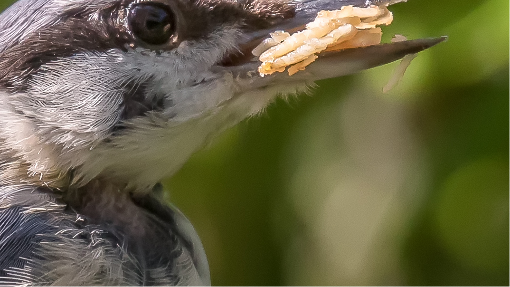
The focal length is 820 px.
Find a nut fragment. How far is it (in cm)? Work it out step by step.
Pixel: (322, 37)
Edges: (260, 59), (390, 13)
Span in pixels = sqrt((390 - 260)^2 + (59 - 13)^2) = 138 px
Physical span ≈ 1.4 cm
Depth = focal length * physical span / span in pixels = 820 * 1.4 / 138 = 8.3 cm
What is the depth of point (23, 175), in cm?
7.9
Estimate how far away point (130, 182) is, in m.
0.08
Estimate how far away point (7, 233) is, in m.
0.07
